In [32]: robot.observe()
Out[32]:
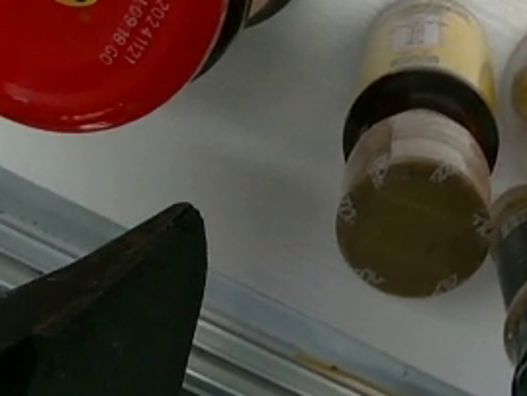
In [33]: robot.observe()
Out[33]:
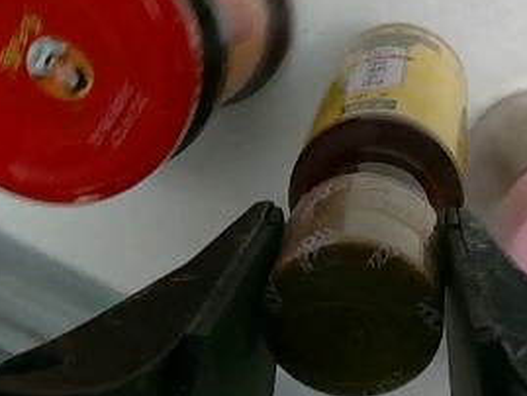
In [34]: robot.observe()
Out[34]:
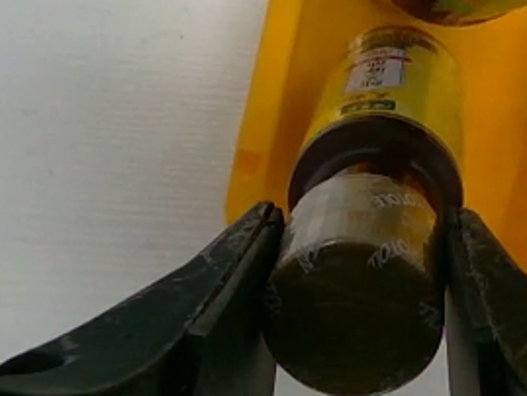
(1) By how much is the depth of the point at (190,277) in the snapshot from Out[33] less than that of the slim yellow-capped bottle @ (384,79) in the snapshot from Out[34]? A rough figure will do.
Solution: 7 centimeters
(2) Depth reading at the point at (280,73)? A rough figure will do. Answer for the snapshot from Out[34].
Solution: 22 centimeters
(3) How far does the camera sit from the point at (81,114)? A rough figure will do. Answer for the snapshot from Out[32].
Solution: 16 centimeters
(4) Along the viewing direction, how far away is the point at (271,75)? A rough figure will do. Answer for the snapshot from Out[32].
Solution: 29 centimeters
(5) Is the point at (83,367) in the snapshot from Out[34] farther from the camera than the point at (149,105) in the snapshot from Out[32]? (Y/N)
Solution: N
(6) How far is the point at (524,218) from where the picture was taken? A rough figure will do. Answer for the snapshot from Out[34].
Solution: 29 centimeters
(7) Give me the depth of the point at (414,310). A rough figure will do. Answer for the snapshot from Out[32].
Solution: 31 centimeters
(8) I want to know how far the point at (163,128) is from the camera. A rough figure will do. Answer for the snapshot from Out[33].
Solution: 18 centimeters
